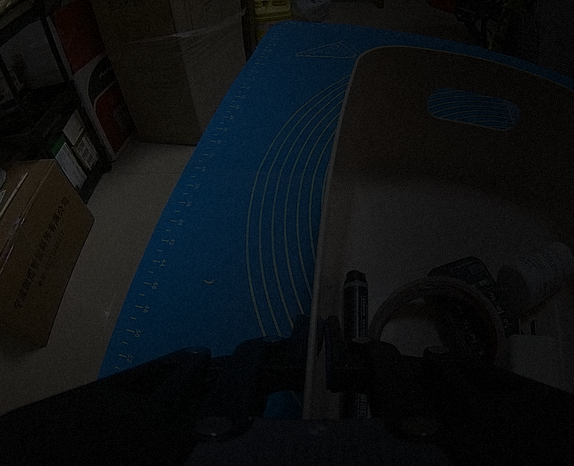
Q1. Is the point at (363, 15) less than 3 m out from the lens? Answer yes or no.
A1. yes

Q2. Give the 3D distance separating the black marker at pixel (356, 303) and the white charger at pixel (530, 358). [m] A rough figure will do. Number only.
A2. 0.12

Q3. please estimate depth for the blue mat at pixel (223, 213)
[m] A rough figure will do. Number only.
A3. 0.29

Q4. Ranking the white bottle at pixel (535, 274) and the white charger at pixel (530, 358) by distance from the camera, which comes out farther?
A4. white bottle

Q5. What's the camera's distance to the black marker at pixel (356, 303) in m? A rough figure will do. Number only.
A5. 0.22

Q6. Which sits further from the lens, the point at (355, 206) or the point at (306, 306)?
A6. point at (355, 206)

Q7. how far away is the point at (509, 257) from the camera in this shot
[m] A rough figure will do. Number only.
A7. 0.25

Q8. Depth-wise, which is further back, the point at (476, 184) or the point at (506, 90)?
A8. point at (476, 184)

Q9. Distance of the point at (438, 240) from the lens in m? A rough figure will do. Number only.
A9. 0.26

